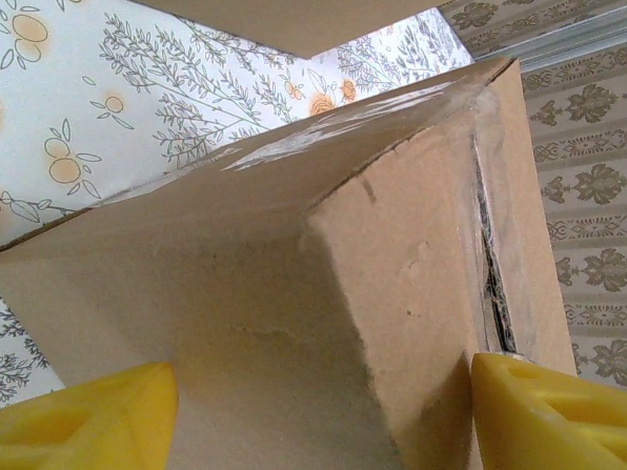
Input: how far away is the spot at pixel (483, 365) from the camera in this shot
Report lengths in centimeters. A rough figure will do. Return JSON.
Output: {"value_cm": 8}
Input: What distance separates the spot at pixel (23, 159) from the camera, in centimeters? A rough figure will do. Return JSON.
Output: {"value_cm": 17}
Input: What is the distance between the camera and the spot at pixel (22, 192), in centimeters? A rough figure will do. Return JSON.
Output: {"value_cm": 16}
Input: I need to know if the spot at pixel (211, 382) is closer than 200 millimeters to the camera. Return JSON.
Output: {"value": true}
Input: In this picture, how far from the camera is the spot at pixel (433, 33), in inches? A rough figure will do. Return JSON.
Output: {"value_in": 22}
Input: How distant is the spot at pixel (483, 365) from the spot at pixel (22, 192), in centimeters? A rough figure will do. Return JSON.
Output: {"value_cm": 18}
